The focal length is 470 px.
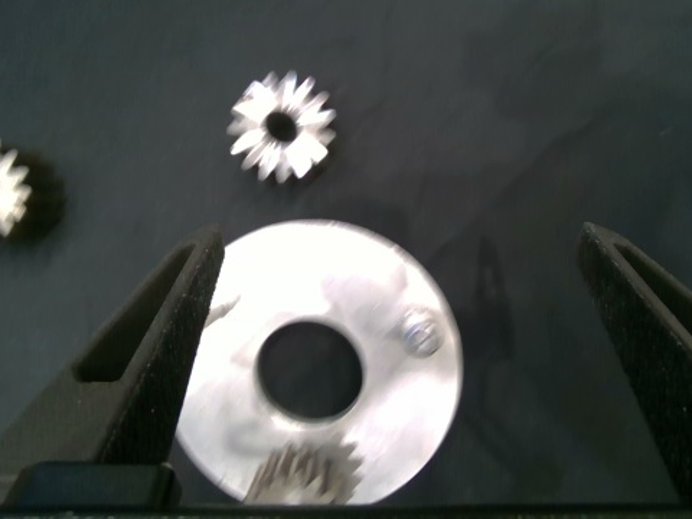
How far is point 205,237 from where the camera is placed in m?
0.117

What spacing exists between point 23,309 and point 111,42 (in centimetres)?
13.4

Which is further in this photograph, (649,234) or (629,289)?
(649,234)

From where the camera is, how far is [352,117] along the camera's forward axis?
218 mm

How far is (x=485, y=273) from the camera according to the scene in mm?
220

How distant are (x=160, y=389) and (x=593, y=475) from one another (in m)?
0.221

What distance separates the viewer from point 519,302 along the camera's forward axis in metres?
0.220

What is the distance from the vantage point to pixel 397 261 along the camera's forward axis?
21.5 cm

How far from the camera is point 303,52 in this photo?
0.712 ft

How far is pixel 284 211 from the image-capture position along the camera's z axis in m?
0.221

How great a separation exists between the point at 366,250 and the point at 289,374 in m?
0.070

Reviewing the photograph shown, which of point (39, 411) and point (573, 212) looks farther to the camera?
point (573, 212)

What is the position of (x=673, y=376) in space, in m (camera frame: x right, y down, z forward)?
(0.061, 0.022, 0.085)

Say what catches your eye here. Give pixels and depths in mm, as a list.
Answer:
- bare pin (418,333): 214 mm
- disc (387,418): 217 mm

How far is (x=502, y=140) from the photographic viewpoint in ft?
0.710

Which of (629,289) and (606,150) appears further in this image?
(606,150)

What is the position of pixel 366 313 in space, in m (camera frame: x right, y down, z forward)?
(0.010, 0.025, 0.216)

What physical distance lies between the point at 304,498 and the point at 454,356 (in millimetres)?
90
